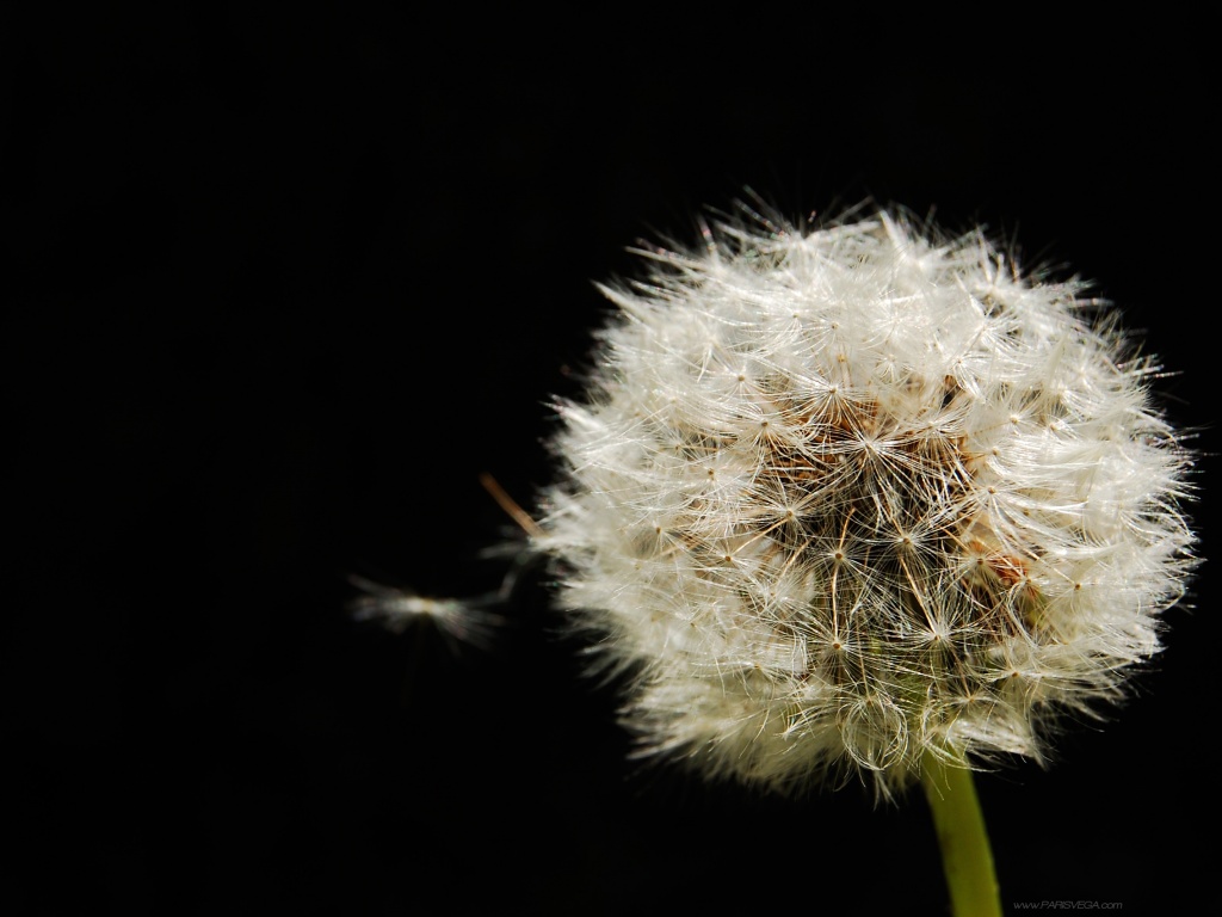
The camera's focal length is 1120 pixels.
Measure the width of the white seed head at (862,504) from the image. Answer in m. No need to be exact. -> 0.04 m.
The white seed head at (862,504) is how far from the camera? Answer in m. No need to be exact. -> 0.07 m.
